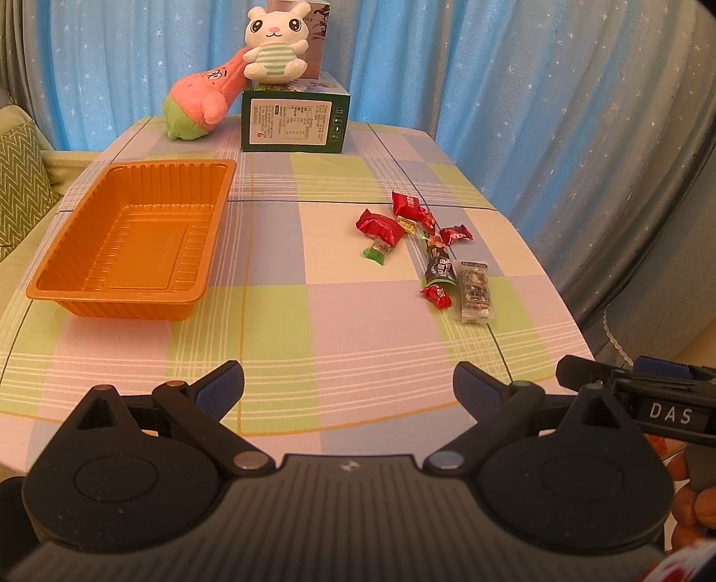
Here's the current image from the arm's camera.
The picture puts the spot at (574, 406) at a depth of 2.8 inches.
The camera's distance to the spot at (235, 286) comes out to 14.8 inches.
In camera coordinates, the spot at (274, 331) has a depth of 13.5 inches.
The direct distance between the spot at (574, 406) and the spot at (487, 295) works out to 13.4 inches.
